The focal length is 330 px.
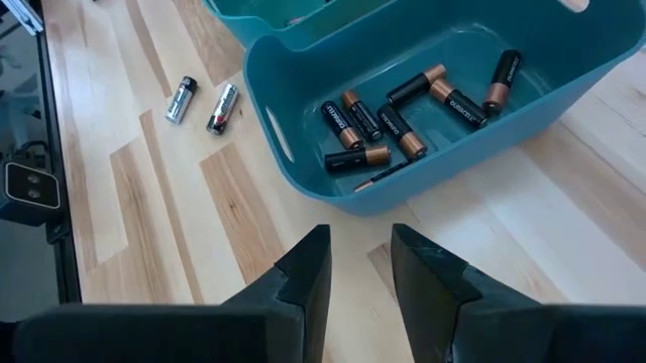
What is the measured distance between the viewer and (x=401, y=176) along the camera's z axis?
169mm

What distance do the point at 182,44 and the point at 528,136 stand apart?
364mm

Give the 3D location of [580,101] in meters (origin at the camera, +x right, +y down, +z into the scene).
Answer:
(0.182, -0.059, 0.232)

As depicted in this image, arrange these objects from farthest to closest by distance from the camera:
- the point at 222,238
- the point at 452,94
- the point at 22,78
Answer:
1. the point at 22,78
2. the point at 222,238
3. the point at 452,94

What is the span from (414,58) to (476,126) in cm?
8.4

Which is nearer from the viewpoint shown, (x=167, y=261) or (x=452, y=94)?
(x=452, y=94)

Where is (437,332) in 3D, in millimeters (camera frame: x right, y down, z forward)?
(24, 31, 70)

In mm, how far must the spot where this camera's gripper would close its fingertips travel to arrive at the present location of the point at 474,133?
94

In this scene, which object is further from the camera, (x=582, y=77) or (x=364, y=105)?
(x=364, y=105)

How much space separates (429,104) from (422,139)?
0.032m

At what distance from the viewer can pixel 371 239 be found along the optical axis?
23.5 cm

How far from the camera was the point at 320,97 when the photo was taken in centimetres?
28.3

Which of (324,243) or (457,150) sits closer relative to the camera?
(324,243)

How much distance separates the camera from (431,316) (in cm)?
7.2

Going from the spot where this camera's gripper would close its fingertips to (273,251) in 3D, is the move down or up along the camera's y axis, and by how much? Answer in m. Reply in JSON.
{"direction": "down", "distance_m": 0.033}

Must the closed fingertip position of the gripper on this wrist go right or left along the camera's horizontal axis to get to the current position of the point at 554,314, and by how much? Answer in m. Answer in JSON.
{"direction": "right", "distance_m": 0.016}

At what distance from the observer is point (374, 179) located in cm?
23.9

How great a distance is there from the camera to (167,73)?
0.366 m

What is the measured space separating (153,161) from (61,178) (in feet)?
0.371

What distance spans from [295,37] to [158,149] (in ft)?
0.568

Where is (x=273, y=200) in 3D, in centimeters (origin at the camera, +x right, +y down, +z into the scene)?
(-4.2, 1.3, 26.8)

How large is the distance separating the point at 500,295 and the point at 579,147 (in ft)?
0.709

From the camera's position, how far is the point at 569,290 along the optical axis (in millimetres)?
191

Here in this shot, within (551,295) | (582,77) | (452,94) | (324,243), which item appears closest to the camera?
(324,243)

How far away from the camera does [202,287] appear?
256 mm

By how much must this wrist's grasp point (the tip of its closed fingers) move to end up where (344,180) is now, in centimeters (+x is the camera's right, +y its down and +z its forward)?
(0.5, -2.1, 14.2)

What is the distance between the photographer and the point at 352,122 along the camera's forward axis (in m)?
0.269
